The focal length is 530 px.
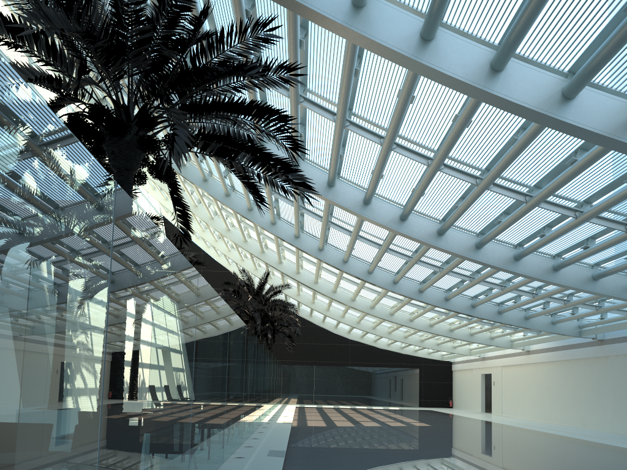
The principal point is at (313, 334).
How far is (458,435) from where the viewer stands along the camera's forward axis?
16.1m

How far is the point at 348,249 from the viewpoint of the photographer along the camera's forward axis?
56.2 feet

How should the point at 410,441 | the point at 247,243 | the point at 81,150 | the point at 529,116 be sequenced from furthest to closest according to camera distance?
1. the point at 247,243
2. the point at 410,441
3. the point at 529,116
4. the point at 81,150

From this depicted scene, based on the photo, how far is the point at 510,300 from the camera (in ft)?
59.4

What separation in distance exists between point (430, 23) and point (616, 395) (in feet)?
51.2

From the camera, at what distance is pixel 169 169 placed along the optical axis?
7.49 metres

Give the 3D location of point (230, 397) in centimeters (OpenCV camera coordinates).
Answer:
(-149, 114, 961)

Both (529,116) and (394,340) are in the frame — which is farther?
(394,340)

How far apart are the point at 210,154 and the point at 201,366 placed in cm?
348

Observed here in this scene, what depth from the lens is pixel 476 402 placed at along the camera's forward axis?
105ft

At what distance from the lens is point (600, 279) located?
12687 millimetres

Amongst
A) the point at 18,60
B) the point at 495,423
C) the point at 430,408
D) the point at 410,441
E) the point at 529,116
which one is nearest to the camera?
the point at 529,116

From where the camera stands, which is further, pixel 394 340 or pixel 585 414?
pixel 394 340

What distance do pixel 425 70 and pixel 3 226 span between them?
6013 mm

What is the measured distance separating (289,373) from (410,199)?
25169mm

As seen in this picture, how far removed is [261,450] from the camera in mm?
11044

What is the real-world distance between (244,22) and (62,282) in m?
7.27

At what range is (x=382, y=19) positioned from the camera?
6683 mm

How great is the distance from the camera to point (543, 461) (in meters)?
10.6

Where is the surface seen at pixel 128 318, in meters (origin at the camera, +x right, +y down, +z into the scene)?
(-1.33, -0.11, 3.84)

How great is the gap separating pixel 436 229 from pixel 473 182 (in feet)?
9.59

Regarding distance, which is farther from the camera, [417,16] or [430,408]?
[430,408]

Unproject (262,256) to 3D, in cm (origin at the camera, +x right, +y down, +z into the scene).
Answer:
(-239, -365, 2490)
